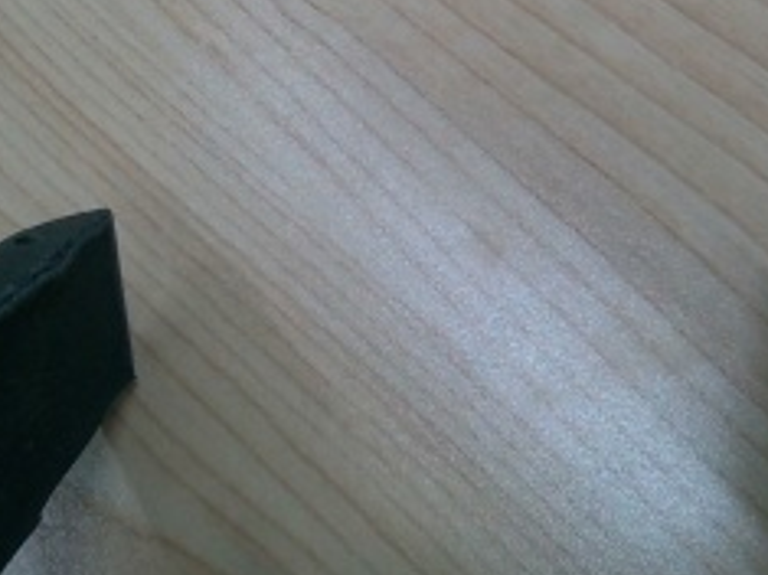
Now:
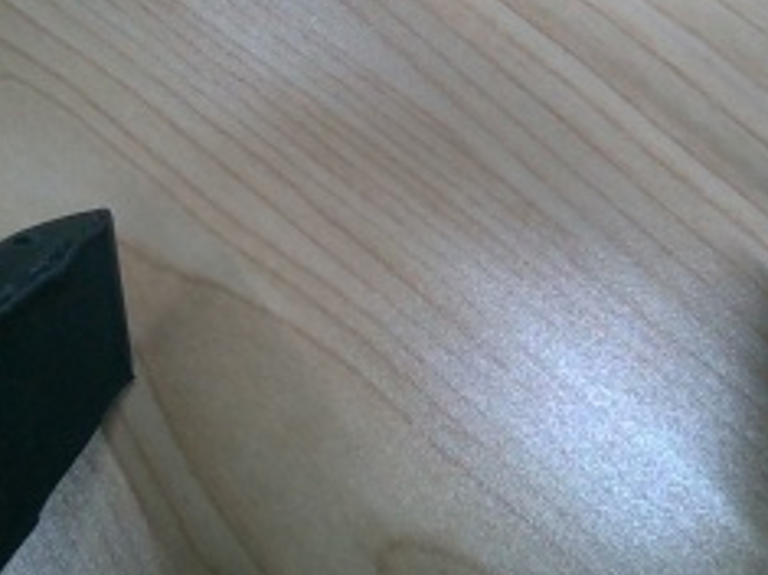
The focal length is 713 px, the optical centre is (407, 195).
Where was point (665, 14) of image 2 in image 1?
[692, 188]
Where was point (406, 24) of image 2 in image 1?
[397, 198]
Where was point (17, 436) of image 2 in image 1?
on the gripper
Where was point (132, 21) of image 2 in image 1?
[85, 189]
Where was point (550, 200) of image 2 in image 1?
[559, 433]
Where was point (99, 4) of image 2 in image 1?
[49, 168]
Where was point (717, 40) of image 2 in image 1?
[752, 222]
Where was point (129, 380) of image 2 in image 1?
on the gripper
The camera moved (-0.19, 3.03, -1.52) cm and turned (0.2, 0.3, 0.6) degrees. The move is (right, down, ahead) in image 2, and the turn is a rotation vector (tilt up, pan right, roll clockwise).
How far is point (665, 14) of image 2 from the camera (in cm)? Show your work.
Match in image 1: (692, 188)
Lens distortion: small
Corrected for the turn = (692, 188) rotated by (-0.2, -0.3, -0.6) degrees = (688, 188)
Disparity in y = 188 − 14 = 174 px
Pixels from centre = 188 − 195 = -7 px
Depth = (focal length × move down − pixels from centre × move ahead) ÷ disparity = (713 × 3.03 − (-7) × (-1.52)) ÷ 174 = (2160.39 − 10.64) ÷ 174 = 2149.75 ÷ 174 = 12.4 cm
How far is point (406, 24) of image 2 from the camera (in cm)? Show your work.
Match in image 1: (397, 198)
Lens distortion: small
Corrected for the turn = (397, 198) rotated by (-0.2, -0.3, -0.6) degrees = (393, 201)
Disparity in y = 201 − 24 = 177 px
Pixels from centre = 201 − 195 = 6 px
Depth = (focal length × move down − pixels from centre × move ahead) ÷ disparity = (713 × 3.03 − 6 × (-1.52)) ÷ 177 = (2160.39 − (-9.12)) ÷ 177 = 2169.51 ÷ 177 = 12.3 cm
